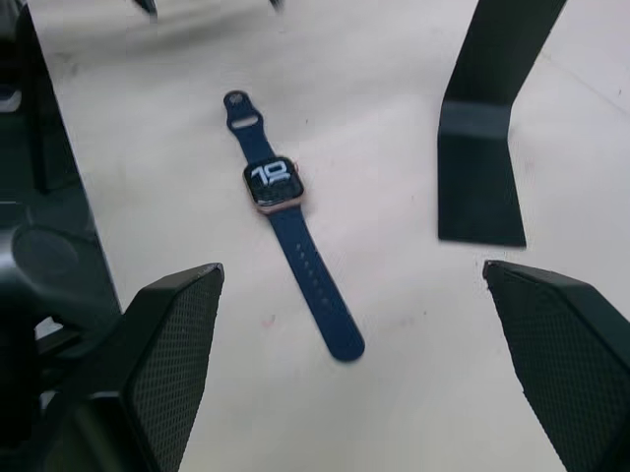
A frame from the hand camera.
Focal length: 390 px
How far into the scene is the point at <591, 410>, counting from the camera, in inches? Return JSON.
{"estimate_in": 2.5}
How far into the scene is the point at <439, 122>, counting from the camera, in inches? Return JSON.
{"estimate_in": 11.4}
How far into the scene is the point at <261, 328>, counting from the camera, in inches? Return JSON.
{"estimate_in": 8.3}
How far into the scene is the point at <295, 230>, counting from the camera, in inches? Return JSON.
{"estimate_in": 9.5}
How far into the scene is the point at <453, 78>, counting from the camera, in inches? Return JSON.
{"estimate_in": 10.4}
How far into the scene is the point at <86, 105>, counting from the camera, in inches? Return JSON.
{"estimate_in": 11.9}
